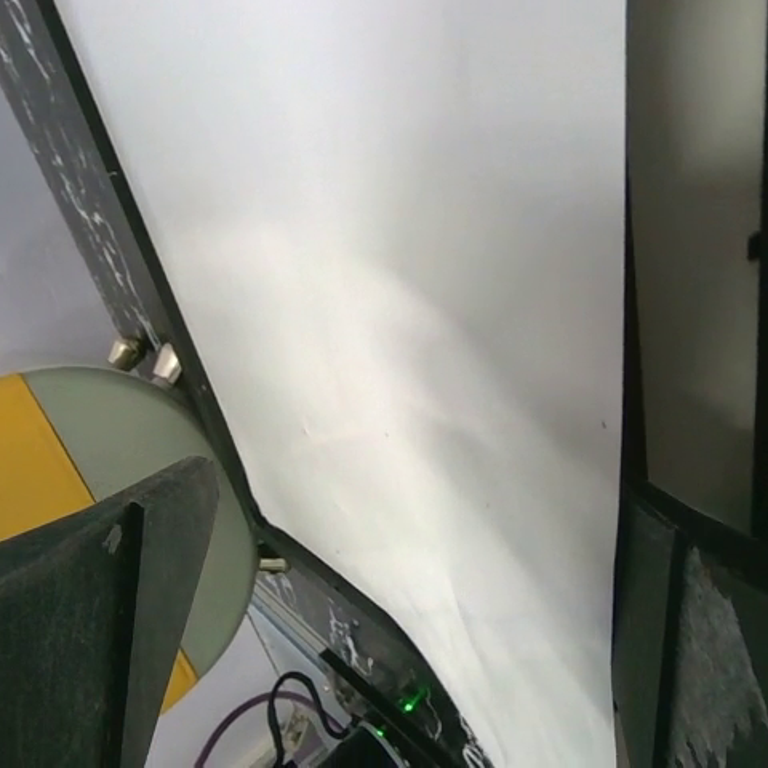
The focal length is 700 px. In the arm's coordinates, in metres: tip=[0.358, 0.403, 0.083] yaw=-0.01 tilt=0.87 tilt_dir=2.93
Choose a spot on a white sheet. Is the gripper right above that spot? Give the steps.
White sheet: at (370, 144)
Spot straight below the gripper: (529, 385)
Offset right in the picture ≈ -0.061 m
Offset up in the picture ≈ 0.041 m
Picture right, in the arm's axes = (cos(yaw), sin(yaw)) = (cos(-0.01), sin(-0.01)) = (1.000, -0.010)
Picture up, in the arm's axes = (-sin(yaw), cos(yaw)) = (0.010, 1.000)
Move = offset right × picture right + offset up × picture up = -0.061 × (1.000, -0.010) + 0.041 × (0.010, 1.000) = (-0.061, 0.042) m
Target = tip + move = (0.358, 0.403) + (-0.061, 0.042) = (0.297, 0.445) m
Length of the move = √((-0.061)² + 0.042²) = 0.074 m
Lined up (within 0.02 m)? 0.074 ≥ 0.02, so no
